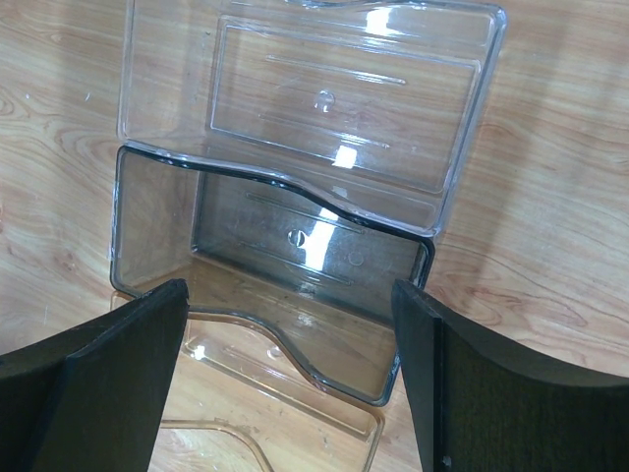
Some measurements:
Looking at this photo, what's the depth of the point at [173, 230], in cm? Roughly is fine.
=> Looks like 26 cm.
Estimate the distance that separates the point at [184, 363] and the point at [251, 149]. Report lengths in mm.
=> Best guess: 170 mm.
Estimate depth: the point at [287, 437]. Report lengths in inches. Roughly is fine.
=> Depth: 12 in.
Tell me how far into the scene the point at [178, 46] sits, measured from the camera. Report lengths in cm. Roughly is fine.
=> Around 26 cm.
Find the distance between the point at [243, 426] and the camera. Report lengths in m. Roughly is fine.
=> 0.31 m from the camera.
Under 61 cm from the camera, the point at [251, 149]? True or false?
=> true
